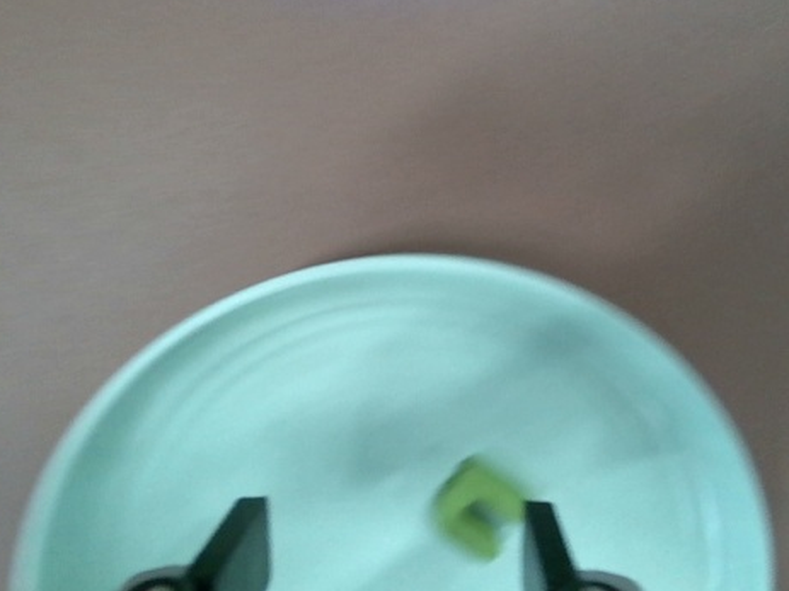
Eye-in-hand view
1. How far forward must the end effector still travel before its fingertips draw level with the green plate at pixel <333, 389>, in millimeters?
21mm
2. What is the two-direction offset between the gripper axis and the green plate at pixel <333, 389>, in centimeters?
1.9cm to the left, 3.1cm up
